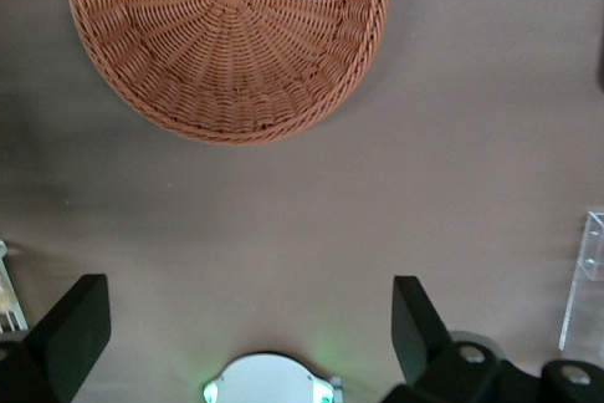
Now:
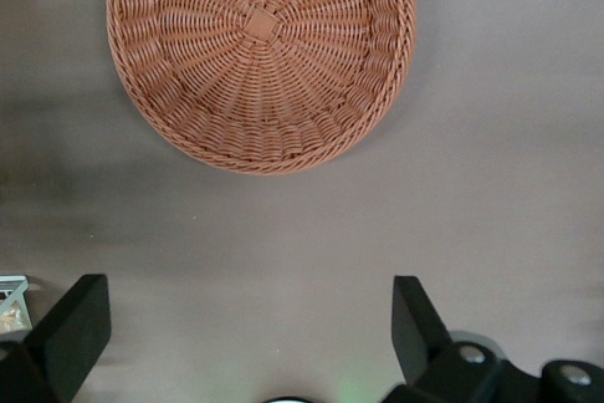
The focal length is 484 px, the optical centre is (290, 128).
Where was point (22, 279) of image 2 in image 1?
[1, 244]
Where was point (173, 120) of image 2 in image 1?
[142, 90]
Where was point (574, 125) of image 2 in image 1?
[548, 95]
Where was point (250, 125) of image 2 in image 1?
[221, 94]
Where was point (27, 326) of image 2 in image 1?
[9, 289]
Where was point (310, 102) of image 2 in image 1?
[282, 71]
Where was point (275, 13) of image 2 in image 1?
out of view
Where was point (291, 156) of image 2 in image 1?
[262, 127]
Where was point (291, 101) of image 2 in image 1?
[263, 70]
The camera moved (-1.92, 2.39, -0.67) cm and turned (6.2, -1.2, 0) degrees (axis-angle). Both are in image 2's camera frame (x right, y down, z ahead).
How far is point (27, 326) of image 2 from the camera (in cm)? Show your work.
Same point in image 1: (9, 289)
Lens distortion: small
With the camera's turn undone = (9, 289) rotated by (-6.2, 1.2, 0) degrees = (11, 347)
Disparity in y = 347 − 326 = 21 px
Pixels from centre = 347 − 128 = 219 px
Depth = (focal length × move down − pixels from centre × move ahead) ÷ disparity = (484 × 2.39 − 219 × (-0.67)) ÷ 21 = (1156.76 − (-146.73)) ÷ 21 = 1303.49 ÷ 21 = 62.1 cm
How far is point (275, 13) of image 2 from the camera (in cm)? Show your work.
Same point in image 1: out of view, so can't triangulate
Depth by eye ≈ 48.6 cm
